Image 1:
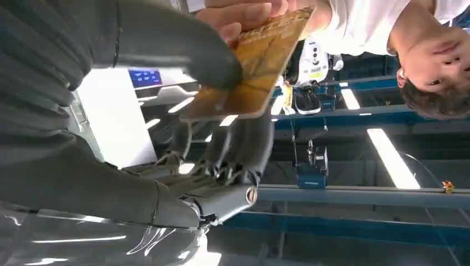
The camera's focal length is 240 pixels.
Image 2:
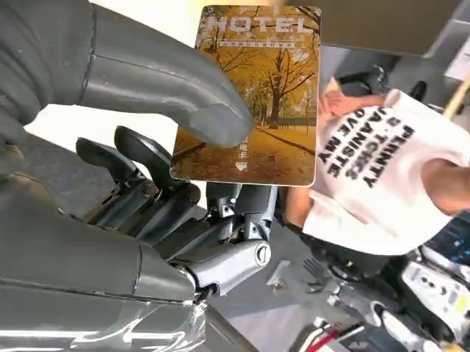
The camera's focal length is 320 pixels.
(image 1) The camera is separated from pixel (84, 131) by 2.94 meters.
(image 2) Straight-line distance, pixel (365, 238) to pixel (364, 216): 0.07 meters.
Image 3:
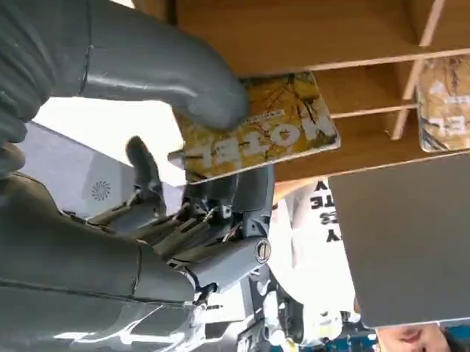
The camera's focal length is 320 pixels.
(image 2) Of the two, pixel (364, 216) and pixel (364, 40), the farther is pixel (364, 216).
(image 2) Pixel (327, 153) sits 1.04 meters from the camera.
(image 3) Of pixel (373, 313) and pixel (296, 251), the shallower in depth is pixel (373, 313).
